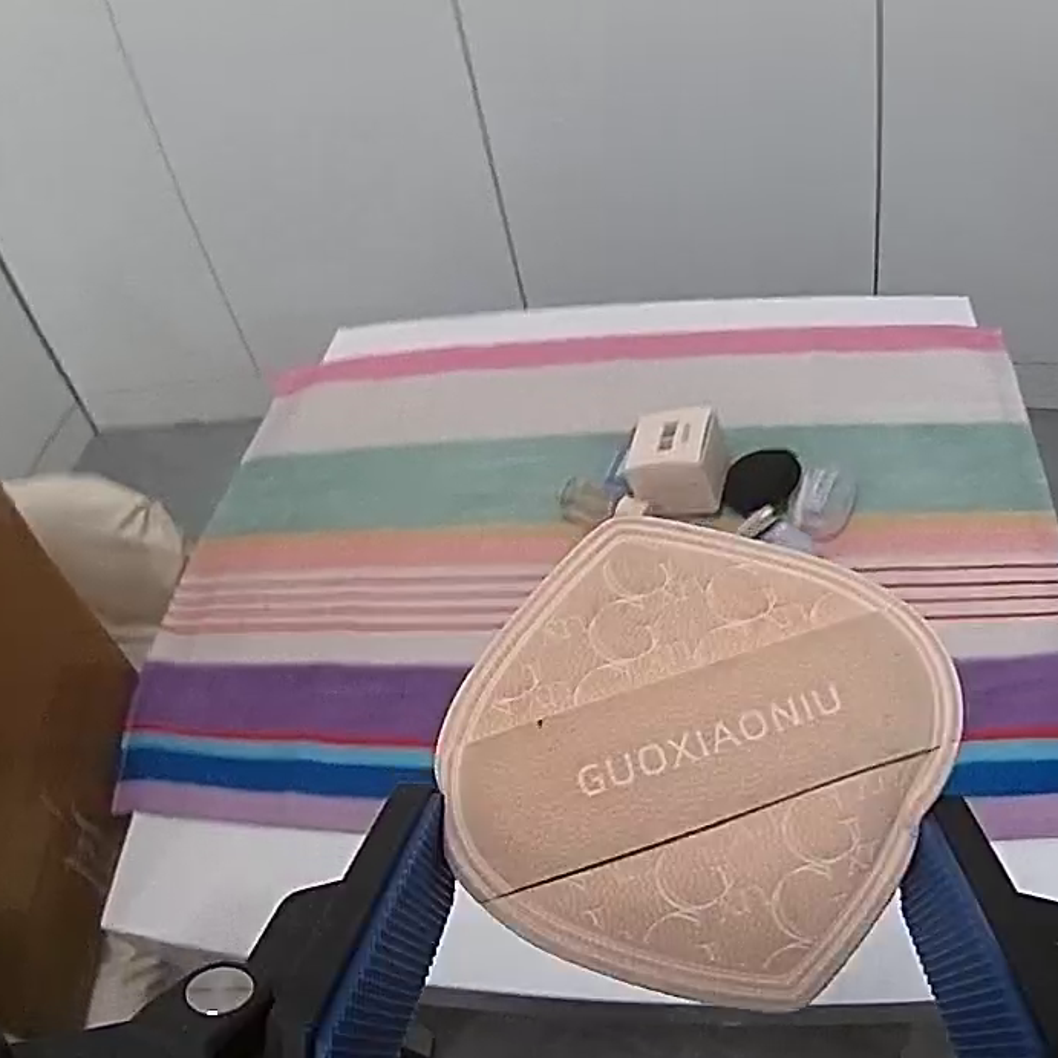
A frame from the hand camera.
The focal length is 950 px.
gripper aperture needed for the beige shield-shaped powder puff?
[a] 2.4 cm
[b] 9.4 cm
[c] 3.8 cm
[d] 6.0 cm
Answer:
[d]
